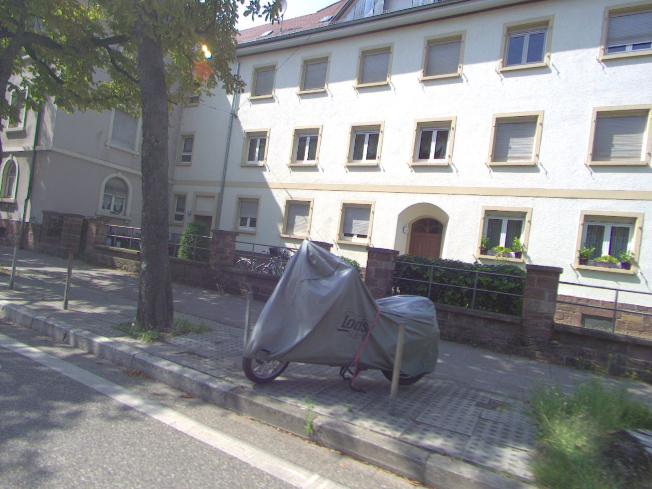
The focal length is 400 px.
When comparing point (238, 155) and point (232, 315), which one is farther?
point (238, 155)

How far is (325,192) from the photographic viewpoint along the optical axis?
1647 centimetres

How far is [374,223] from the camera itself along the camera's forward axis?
15328 mm

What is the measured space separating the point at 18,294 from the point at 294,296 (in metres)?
6.10

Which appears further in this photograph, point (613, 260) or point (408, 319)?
point (613, 260)

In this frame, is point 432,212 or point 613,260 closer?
point 613,260

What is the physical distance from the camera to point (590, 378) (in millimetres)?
6220

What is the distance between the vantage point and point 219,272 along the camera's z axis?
10.9 metres

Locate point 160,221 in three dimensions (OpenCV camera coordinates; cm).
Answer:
(-242, -32, 582)

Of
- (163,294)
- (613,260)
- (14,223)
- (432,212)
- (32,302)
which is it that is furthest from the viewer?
(14,223)

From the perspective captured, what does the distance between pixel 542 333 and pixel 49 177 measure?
17.6 m

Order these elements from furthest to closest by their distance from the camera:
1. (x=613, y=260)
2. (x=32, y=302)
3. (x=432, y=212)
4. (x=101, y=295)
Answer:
(x=432, y=212), (x=613, y=260), (x=101, y=295), (x=32, y=302)

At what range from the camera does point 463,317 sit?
779 centimetres

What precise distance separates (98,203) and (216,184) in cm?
525

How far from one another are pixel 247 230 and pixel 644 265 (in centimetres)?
1431

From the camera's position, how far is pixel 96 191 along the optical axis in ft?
57.0

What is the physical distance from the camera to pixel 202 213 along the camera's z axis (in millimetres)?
19590

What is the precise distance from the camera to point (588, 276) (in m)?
12.0

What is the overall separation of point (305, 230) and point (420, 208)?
4.86 m

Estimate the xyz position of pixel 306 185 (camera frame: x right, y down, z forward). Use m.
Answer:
(-0.84, -2.38, 16.91)

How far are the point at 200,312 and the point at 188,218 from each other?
536 inches

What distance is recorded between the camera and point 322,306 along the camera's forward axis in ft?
13.3

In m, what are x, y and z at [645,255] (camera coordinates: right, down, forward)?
(8.80, 0.29, 11.41)
